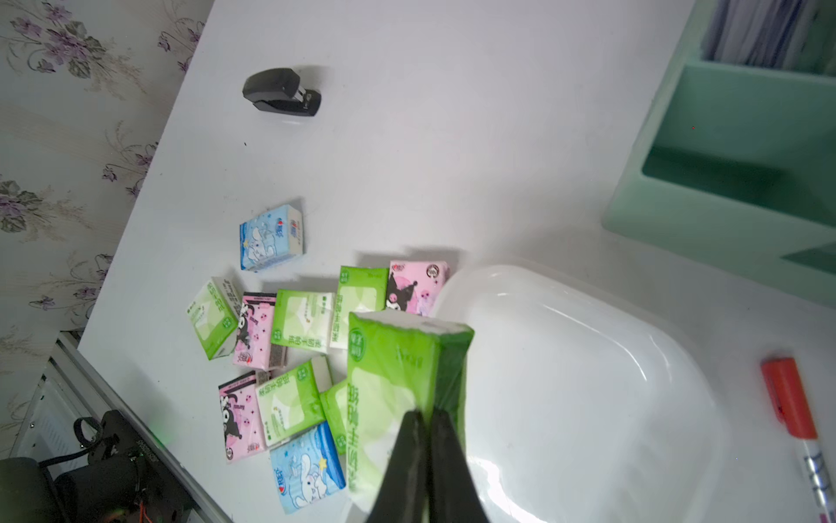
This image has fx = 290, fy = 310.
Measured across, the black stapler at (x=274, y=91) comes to 5.2 centimeters.
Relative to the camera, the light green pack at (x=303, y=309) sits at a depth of 28.2 centimeters.
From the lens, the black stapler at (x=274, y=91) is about 33.3 centimeters away.
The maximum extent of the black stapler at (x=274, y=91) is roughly 9.8 centimeters.
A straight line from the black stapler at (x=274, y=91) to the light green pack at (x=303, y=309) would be 23.5 centimeters long.
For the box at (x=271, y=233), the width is 7.5 centimeters.
